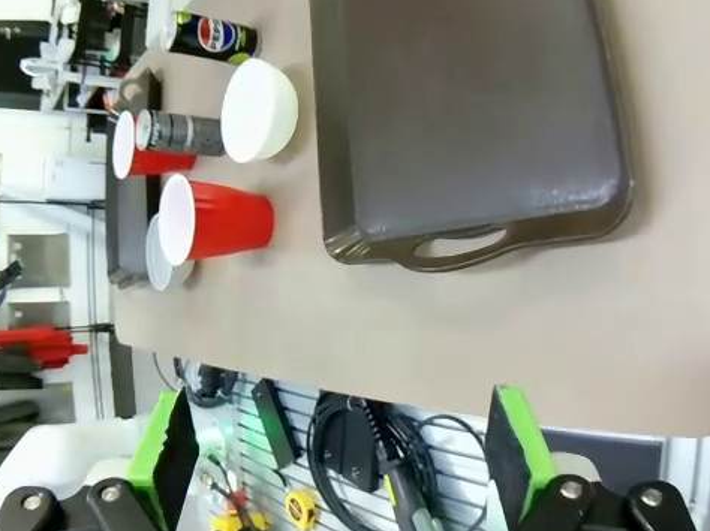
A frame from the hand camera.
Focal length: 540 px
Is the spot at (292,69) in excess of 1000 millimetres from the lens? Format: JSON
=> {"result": false}
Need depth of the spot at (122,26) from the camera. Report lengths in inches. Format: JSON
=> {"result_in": 97.1}
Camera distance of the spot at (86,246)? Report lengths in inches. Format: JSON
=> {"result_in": 146.8}
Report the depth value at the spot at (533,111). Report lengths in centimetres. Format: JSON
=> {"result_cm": 34.8}
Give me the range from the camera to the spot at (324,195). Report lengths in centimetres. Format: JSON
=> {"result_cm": 48.7}
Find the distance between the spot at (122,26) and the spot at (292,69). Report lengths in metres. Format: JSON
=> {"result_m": 2.437}
